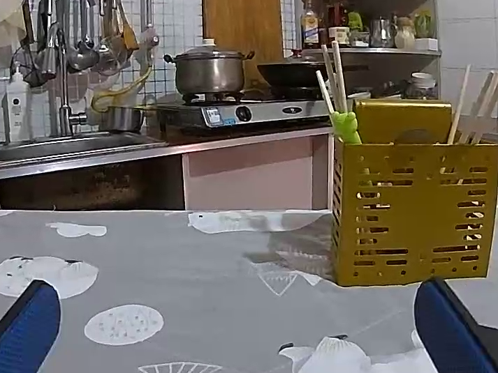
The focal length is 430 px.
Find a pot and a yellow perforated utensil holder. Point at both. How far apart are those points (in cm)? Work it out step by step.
Pot: at (205, 70), depth ≈ 143.0 cm
Yellow perforated utensil holder: at (411, 208), depth ≈ 35.2 cm
Difference in the image plane ≈ 43.3 cm
Depth difference = 143.0 - 35.2 = 107.8 cm
Total distance = √(difference in the image plane² + depth difference²) = √(43.3² + 107.8²) = 116.2 cm
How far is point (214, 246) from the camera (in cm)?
46.1
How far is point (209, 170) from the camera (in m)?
1.305
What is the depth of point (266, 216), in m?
0.536
